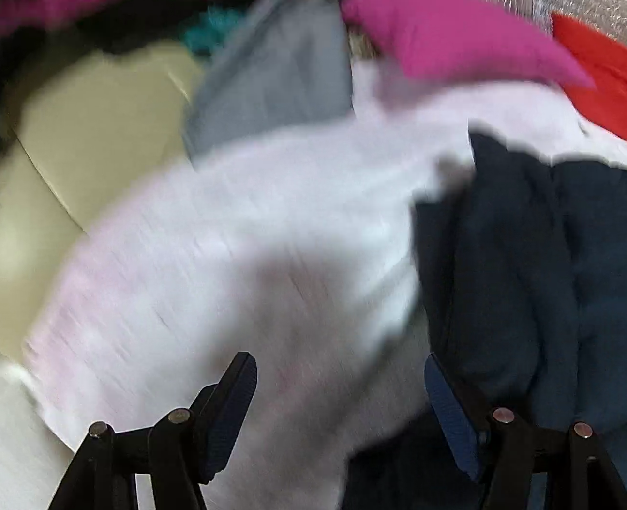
From the lens, point (529,78) is about 32.5 cm away.
The distance from the camera to point (186,180) is 35.5 cm.
Of point (356,283) and the grey garment near (281,74), the camera is closer to point (356,283).
The estimated distance from the grey garment near (281,74) to point (252,41) is 9.5 cm.
Point (214,334) lies at roughly 20.3 cm from the camera.
